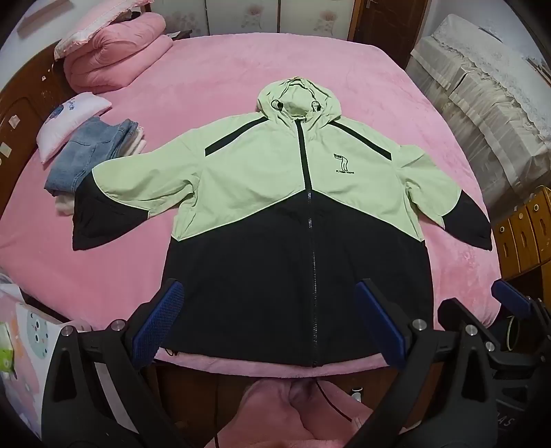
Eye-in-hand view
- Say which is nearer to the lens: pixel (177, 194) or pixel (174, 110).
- Pixel (177, 194).
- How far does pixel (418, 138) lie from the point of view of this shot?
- Approximately 55.4 cm.
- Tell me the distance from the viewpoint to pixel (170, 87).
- Approximately 63.2 cm.
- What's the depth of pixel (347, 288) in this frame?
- Approximately 32.2 cm.
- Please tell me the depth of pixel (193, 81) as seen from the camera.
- Approximately 64.2 cm.
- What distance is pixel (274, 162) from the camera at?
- Approximately 45.6 cm.
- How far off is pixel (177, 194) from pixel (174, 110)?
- Approximately 34.1 cm.
